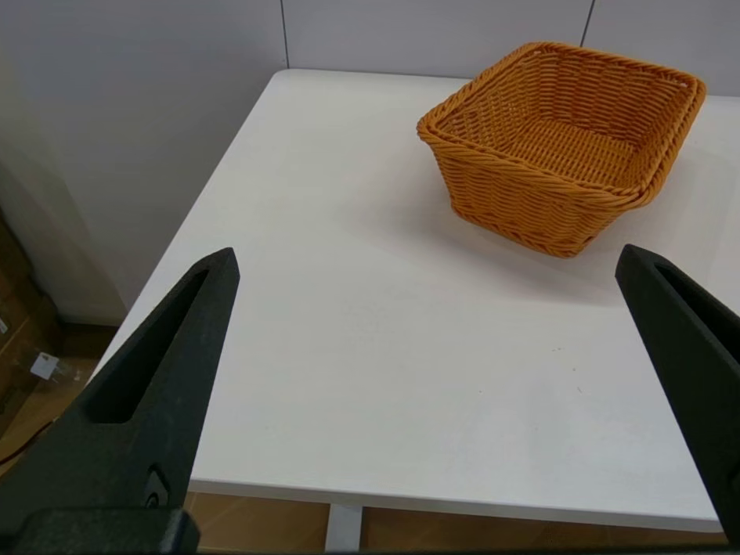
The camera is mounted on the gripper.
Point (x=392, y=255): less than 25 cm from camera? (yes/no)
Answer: No.
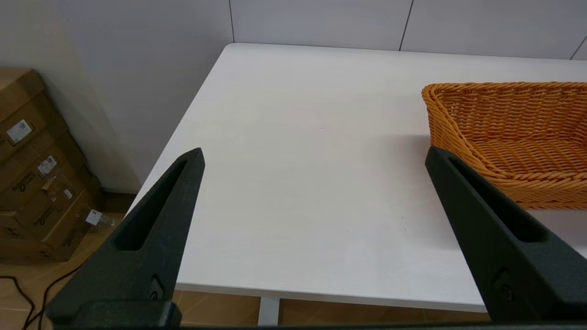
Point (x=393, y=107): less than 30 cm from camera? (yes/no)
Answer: No.
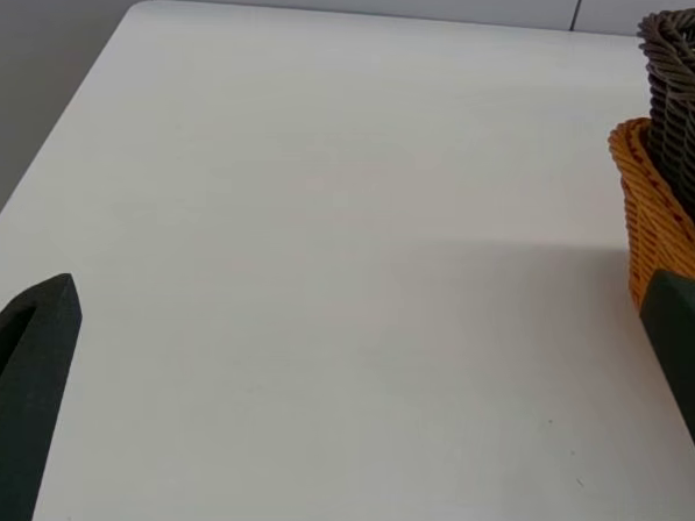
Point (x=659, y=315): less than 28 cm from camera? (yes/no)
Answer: Yes.
